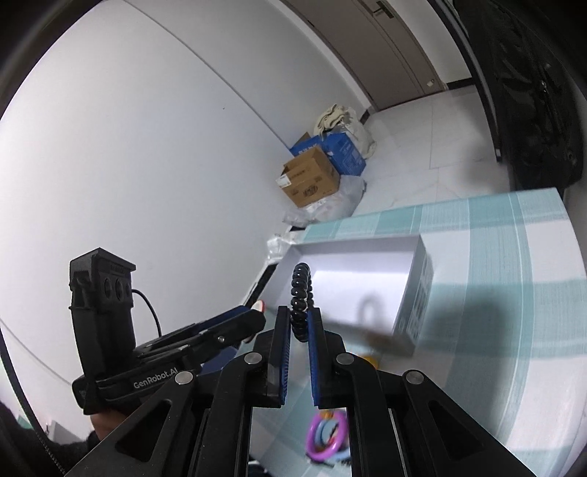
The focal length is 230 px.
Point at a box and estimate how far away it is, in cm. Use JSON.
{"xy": [308, 178], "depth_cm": 108.3}
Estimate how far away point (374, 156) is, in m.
1.386
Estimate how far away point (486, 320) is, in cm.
14.1
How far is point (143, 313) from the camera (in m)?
0.769
